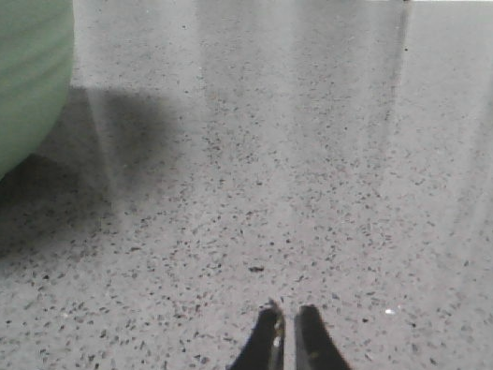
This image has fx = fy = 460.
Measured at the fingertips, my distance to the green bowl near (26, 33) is 15.2 cm.
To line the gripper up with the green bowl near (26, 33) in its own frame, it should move 9.7 cm left and 7.4 cm up.
